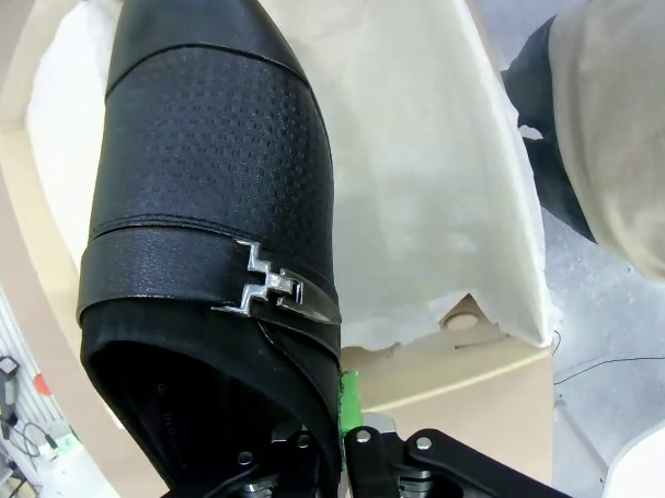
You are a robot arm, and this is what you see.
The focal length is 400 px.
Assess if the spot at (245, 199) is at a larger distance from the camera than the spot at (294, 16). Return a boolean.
false
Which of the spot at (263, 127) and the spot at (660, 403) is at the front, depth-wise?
Of the spot at (660, 403) and the spot at (263, 127), the one nearer the lens is the spot at (263, 127).
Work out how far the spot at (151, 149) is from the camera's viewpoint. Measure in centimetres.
The photo places the spot at (151, 149) at a depth of 10.4 centimeters.
